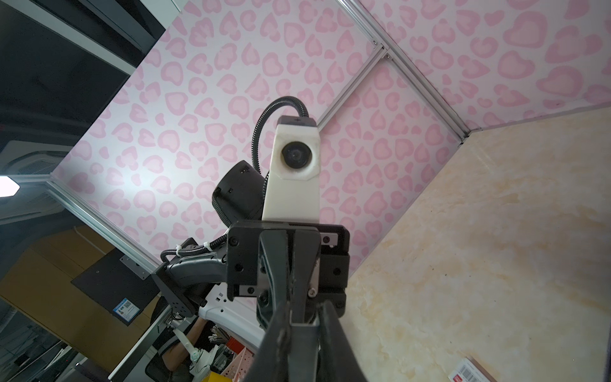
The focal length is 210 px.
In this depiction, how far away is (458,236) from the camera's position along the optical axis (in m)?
0.48

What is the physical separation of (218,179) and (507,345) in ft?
2.51

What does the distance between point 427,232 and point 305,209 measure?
507mm

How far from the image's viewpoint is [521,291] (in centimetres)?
32.2

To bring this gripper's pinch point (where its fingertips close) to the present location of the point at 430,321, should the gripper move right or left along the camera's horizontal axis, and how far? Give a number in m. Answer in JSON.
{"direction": "right", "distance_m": 0.241}

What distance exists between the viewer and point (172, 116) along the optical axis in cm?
70.5

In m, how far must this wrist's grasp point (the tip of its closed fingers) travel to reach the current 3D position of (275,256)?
0.05

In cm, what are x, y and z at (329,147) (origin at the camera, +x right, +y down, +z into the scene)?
(9.0, -14.4, 75.3)

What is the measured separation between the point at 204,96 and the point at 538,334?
898 millimetres

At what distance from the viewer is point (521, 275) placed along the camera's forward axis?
1.099 feet

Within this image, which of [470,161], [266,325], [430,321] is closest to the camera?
[266,325]

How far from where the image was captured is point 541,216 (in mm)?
368

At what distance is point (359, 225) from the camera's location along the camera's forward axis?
2.588 ft

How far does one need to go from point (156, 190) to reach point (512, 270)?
0.93 metres

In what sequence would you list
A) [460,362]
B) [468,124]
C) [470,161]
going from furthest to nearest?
[468,124], [470,161], [460,362]

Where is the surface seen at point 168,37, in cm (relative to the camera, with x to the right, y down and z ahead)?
(-42.9, -45.7, 67.7)

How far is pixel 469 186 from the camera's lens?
1.801 feet

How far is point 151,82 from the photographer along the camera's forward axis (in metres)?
0.69

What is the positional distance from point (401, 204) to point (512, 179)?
1.141 feet

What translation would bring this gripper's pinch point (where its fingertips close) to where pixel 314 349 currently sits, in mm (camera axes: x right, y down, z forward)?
(5, 4, -16)

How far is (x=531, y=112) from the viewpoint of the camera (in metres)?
0.54

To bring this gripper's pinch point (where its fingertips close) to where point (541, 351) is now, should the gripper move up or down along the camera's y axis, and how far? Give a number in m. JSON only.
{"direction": "down", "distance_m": 0.137}

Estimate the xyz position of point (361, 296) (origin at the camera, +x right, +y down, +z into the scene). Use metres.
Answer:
(0.162, 0.277, 0.601)

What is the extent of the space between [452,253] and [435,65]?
528 millimetres

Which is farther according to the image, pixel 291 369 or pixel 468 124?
pixel 468 124

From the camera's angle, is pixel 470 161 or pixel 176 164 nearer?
pixel 470 161

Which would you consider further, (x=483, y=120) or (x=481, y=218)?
(x=483, y=120)
